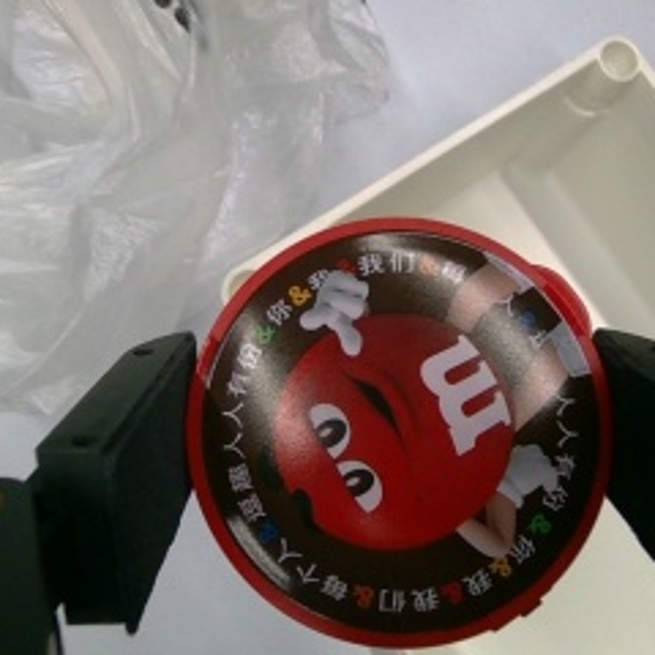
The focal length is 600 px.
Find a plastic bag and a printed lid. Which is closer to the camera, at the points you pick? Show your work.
Plastic bag: pixel (96, 129), depth ~ 27.8 cm
Printed lid: pixel (397, 410), depth ~ 8.6 cm
Depths: 8.6 < 27.8
Answer: printed lid
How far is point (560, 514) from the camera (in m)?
0.084
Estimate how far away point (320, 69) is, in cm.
30.0
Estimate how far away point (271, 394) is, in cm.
8.6
